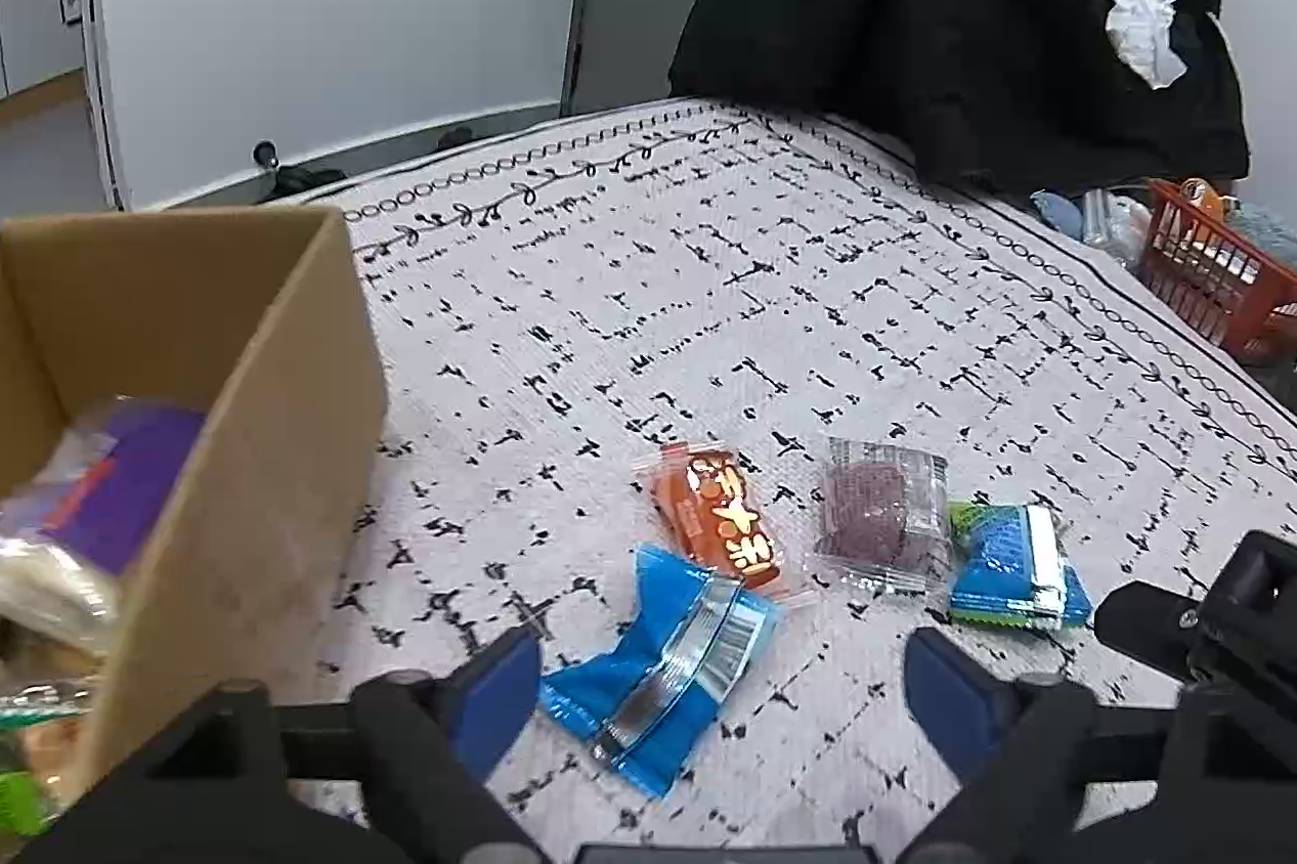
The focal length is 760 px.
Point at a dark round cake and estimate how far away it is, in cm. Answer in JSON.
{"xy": [881, 518], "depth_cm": 22.8}
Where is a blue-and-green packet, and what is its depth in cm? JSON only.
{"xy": [1009, 573], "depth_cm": 21.9}
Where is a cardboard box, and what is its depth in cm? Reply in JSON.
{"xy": [253, 432], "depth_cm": 13.3}
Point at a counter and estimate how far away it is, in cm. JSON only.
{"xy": [732, 308], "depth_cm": 32.2}
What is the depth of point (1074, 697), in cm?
9.1
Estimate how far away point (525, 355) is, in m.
0.282
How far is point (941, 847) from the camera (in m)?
0.063
